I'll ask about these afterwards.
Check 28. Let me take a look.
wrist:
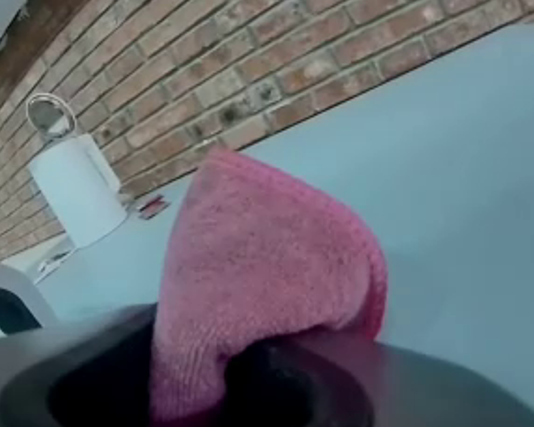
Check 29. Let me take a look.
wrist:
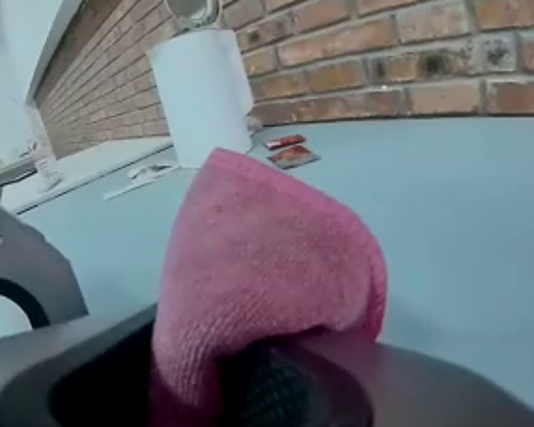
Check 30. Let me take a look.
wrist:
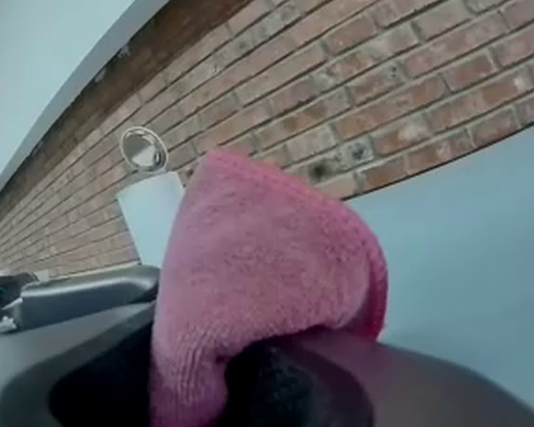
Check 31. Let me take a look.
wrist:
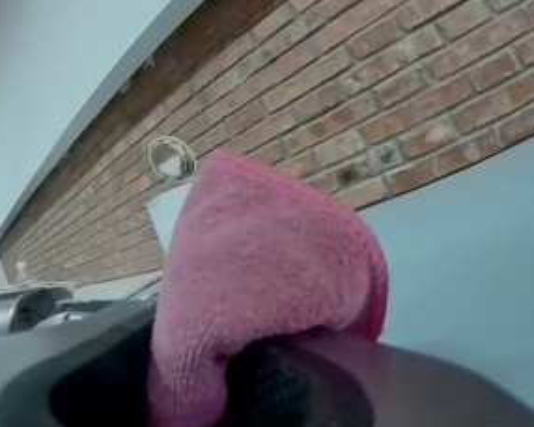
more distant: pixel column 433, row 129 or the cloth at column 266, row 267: pixel column 433, row 129
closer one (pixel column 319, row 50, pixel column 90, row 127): pixel column 319, row 50
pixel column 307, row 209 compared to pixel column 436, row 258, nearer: pixel column 307, row 209
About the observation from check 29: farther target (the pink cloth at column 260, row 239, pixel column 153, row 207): pixel column 153, row 207
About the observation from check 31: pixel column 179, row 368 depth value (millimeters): 75
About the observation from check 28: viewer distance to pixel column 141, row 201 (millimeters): 640
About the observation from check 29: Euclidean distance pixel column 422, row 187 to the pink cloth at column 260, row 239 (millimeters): 224
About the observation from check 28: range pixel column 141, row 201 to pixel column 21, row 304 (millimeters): 500
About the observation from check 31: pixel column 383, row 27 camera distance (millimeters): 519
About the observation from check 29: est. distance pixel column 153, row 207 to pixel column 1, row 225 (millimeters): 266
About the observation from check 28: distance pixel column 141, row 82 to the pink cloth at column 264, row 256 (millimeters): 649
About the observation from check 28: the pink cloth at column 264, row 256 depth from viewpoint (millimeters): 94
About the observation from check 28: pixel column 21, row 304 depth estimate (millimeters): 166
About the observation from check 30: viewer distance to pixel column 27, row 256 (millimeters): 1460
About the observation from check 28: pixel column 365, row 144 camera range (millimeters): 325
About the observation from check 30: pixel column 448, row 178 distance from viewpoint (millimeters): 459
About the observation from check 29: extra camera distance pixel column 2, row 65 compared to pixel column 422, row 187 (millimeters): 1865
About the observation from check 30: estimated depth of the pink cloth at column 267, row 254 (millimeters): 92
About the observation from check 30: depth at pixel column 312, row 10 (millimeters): 537
